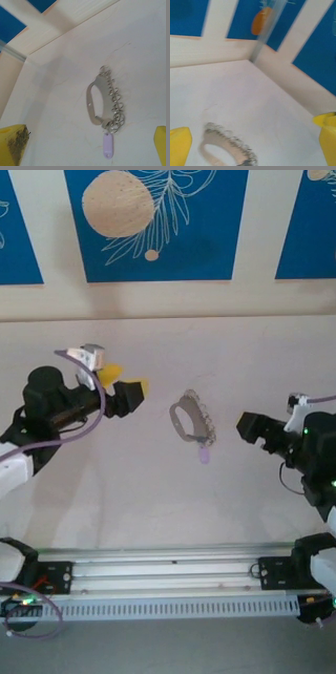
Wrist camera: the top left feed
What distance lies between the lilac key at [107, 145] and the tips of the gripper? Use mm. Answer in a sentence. From the fingertips, the distance to the lilac key at [107, 145] comes to 208 millimeters.
